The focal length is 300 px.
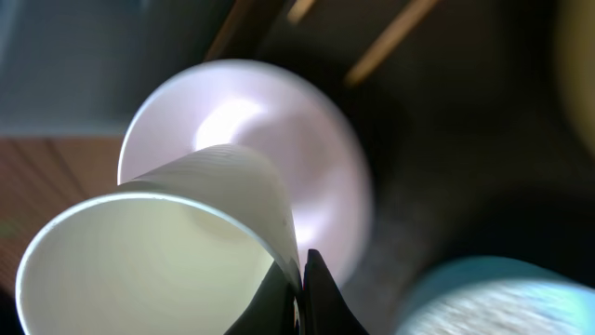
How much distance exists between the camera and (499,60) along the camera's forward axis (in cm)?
15.1

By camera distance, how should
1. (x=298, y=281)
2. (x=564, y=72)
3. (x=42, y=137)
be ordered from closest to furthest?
(x=298, y=281) < (x=564, y=72) < (x=42, y=137)

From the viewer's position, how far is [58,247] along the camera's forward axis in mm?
86

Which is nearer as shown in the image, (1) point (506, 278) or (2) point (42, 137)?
(1) point (506, 278)

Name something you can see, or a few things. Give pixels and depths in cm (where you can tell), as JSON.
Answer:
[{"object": "white bowl", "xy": [270, 121], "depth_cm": 15.9}, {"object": "light blue bowl", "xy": [503, 298]}]

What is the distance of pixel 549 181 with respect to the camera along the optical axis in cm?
15.6

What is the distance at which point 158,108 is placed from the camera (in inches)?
5.58

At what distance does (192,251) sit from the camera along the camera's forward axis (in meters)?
0.13

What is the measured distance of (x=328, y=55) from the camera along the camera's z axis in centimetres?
16.5

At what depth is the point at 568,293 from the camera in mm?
120

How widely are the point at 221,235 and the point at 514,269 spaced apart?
14.2 cm

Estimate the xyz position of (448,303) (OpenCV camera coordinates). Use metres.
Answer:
(0.075, 0.067, 0.146)

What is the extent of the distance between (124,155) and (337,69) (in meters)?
0.12

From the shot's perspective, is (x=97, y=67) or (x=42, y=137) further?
(x=42, y=137)

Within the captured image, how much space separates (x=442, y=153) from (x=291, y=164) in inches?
3.23

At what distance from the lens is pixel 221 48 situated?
172mm

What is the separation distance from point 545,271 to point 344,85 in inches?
5.51

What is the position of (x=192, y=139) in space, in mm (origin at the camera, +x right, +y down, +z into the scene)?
(-54, -14, 160)
